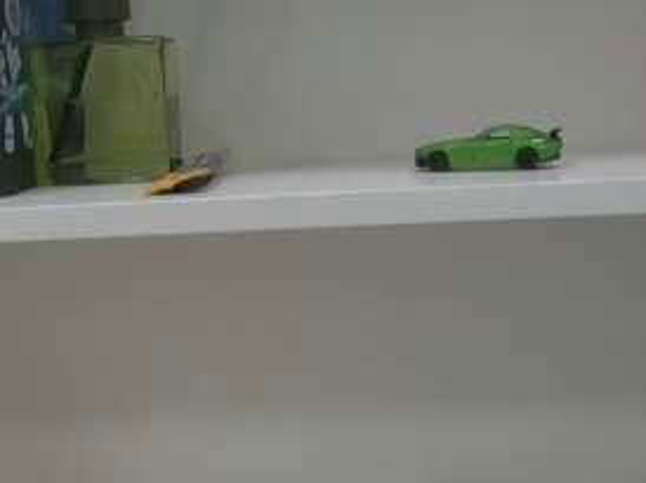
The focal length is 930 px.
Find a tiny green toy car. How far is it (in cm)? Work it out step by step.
Pixel: (486, 144)
Endpoints: (418, 147), (562, 147)
Apparent span = 562 - 418 = 144 px
Physical span ≈ 7.9 cm
Distance = focal length * physical span / apparent span = 930 * 7.9 / 144 = 51.0 cm
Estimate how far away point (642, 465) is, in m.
0.742
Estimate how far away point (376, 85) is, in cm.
68.3
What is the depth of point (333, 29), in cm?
67.5
